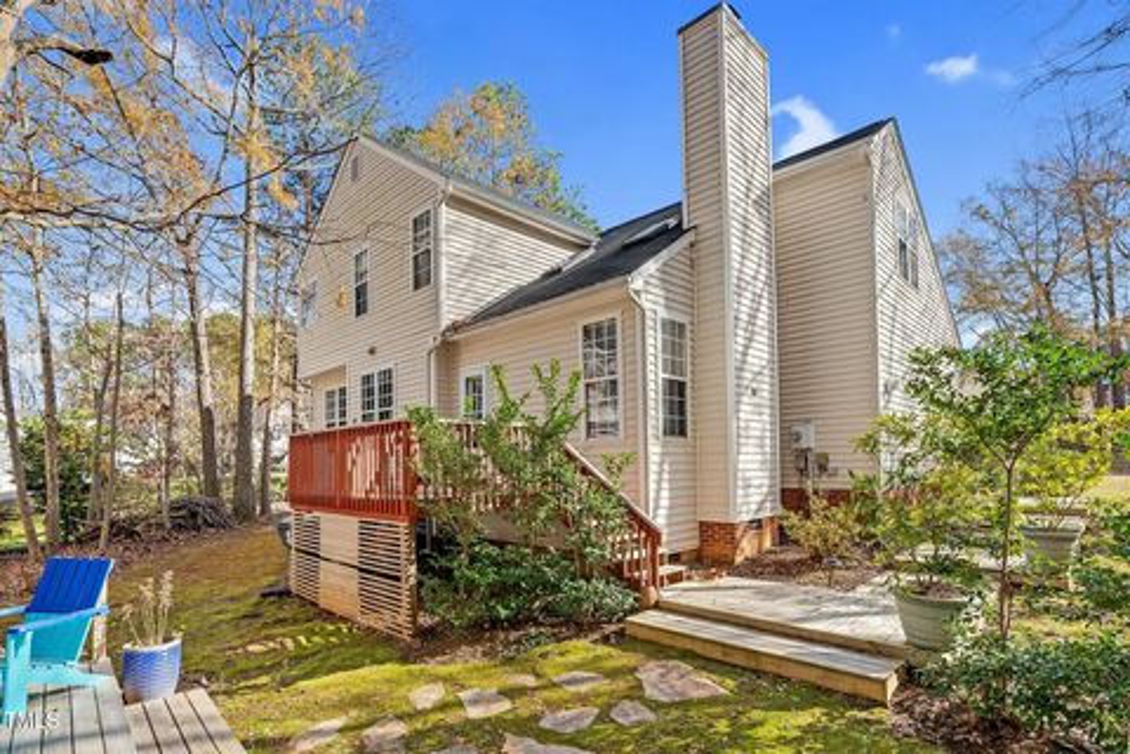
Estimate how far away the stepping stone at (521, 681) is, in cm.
547.9
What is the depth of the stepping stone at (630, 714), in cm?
475.0
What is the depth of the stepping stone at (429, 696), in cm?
526.8
